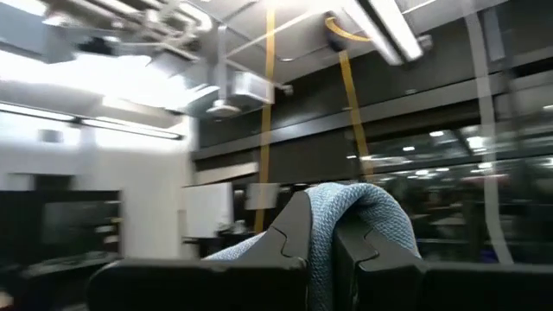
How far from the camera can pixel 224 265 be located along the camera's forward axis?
0.04 metres

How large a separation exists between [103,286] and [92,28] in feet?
8.29

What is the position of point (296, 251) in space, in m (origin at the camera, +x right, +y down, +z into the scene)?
(0.004, 0.021, 0.062)

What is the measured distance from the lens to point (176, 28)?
7.021 ft

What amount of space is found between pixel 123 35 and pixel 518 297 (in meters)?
2.53

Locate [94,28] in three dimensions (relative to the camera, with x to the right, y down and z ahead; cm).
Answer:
(-131.9, -93.1, 197.8)

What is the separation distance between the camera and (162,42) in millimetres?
2214

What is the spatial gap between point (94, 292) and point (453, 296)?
46 mm

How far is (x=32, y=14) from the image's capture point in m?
1.84

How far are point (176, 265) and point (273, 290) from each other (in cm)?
1.3

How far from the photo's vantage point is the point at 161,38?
7.155 feet

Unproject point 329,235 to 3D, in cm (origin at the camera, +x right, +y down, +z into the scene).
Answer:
(1.4, 2.1, 7.8)

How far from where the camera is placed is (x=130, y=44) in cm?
212.9

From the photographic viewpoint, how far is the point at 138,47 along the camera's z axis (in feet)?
7.11

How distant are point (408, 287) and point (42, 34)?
2.58m

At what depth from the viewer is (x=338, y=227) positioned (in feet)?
0.25

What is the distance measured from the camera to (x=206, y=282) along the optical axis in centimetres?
3.5

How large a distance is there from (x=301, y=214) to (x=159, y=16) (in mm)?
2346
